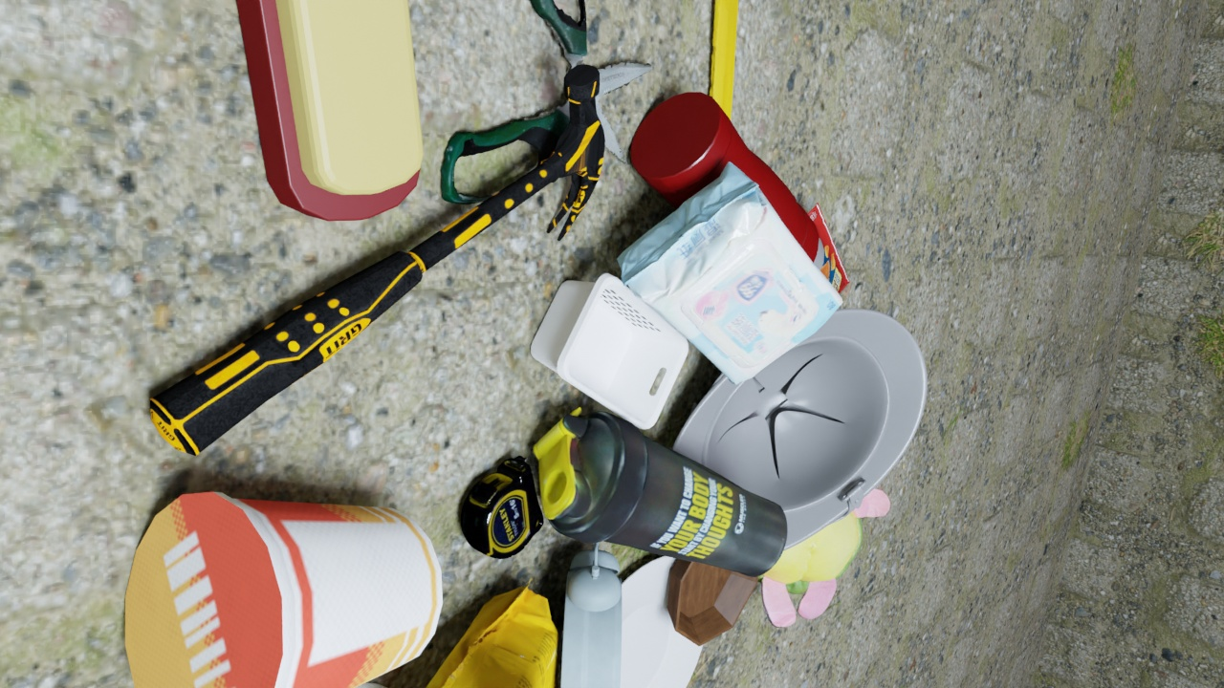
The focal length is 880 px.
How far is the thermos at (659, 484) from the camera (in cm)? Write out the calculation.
Edges: (535, 443), (767, 571)
Actual span parallel to the image plane ~ 20.5 cm
Span in the image = sqrt((767 - 535)**2 + (571 - 443)**2) = 265 px
Distance from the camera = focal length * actual span / span in the image = 880 * 20.5 / 265 = 68.1 cm
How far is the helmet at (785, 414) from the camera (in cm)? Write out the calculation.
Edges: (892, 318), (744, 488)
Actual span parallel to the image plane ~ 21.1 cm
Span in the image = sqrt((892 - 744)**2 + (488 - 318)**2) = 225 px
Distance from the camera = focal length * actual span / span in the image = 880 * 21.1 / 225 = 82.5 cm
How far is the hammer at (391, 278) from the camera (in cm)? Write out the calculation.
Edges: (183, 452), (600, 126)
Actual span parallel to the image plane ~ 30.8 cm
Span in the image = sqrt((600 - 183)**2 + (452 - 126)**2) = 529 px
Distance from the camera = focal length * actual span / span in the image = 880 * 30.8 / 529 = 51.2 cm
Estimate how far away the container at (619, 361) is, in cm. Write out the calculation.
Edges: (550, 303), (674, 385)
Actual span parallel to the image plane ~ 11.2 cm
Span in the image = sqrt((674 - 550)**2 + (385 - 303)**2) = 149 px
Distance from the camera = focal length * actual span / span in the image = 880 * 11.2 / 149 = 66.1 cm
